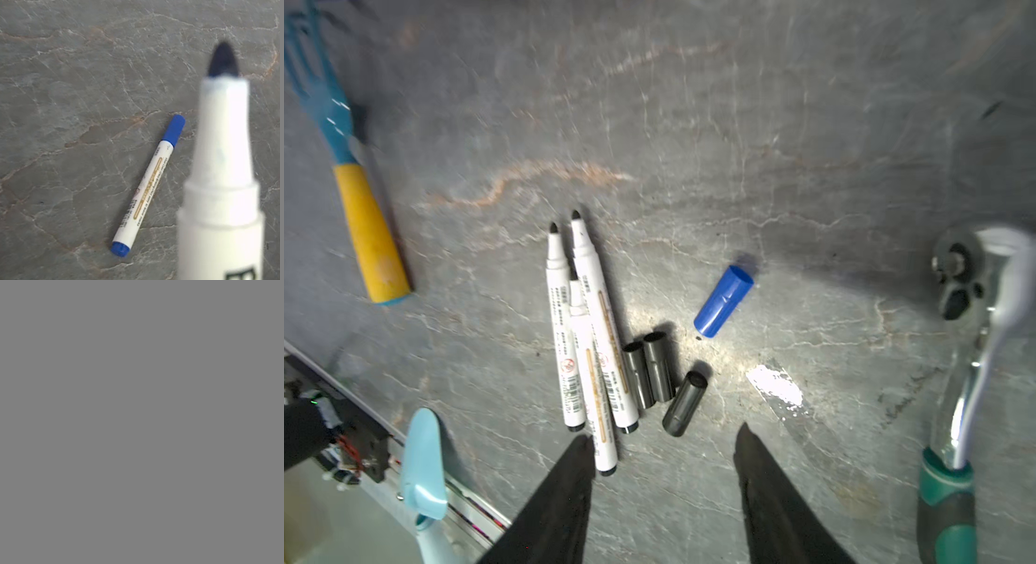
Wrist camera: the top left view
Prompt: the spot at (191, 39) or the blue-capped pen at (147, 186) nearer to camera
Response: the blue-capped pen at (147, 186)

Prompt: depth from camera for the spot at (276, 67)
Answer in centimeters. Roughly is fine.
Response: 41 centimeters

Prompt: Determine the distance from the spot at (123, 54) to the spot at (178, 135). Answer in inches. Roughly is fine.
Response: 4 inches

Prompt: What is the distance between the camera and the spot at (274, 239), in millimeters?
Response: 276 millimeters

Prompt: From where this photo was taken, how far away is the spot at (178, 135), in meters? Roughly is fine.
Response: 0.29 meters

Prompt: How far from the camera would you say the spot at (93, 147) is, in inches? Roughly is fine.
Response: 11 inches

